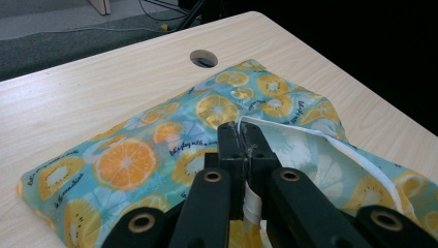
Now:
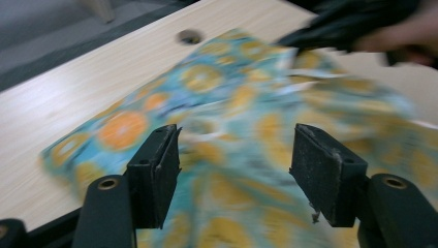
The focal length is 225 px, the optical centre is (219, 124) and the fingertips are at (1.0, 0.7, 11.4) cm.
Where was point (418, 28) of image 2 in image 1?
out of view
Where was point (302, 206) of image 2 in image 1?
out of view
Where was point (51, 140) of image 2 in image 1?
[34, 157]
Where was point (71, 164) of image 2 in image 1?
[62, 198]
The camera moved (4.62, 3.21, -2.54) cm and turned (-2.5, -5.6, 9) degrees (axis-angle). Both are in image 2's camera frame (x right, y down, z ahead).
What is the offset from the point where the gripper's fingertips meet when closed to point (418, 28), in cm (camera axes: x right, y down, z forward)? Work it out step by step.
In image 1: out of view, so can't triangulate
Depth ≈ 19.8 cm
Right of the camera ≈ 17.7 cm
Down from the camera ≈ -8.5 cm
Offset = (right, down, depth) - fingertips = (17.7, -8.5, 19.8) - (1.0, 0.7, 11.4) = (16.7, -9.2, 8.4) cm
Would the fingertips close on that exact spot? no
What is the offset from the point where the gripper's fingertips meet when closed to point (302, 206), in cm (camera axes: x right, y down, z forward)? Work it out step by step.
In image 1: out of view, so can't triangulate
Depth ≈ 19.6 cm
Right of the camera = (x - centre x) · depth / focal length = (302 - 219) · 19.6 / 225 = 7.2 cm
Down from the camera = (y - centre y) · depth / focal length = (206 - 124) · 19.6 / 225 = 7.1 cm
Offset = (right, down, depth) - fingertips = (7.2, 7.1, 19.6) - (1.0, 0.7, 11.4) = (6.2, 6.4, 8.2) cm
Would the fingertips close on that exact spot? no
